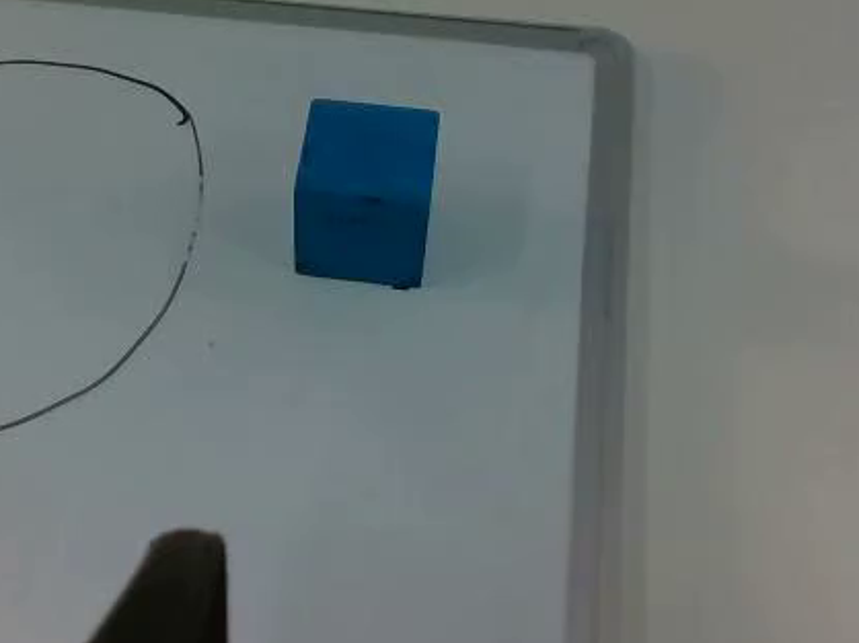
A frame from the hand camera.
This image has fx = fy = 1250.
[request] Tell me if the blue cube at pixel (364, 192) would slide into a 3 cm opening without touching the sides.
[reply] nope
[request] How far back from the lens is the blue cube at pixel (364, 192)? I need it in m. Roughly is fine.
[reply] 0.44 m
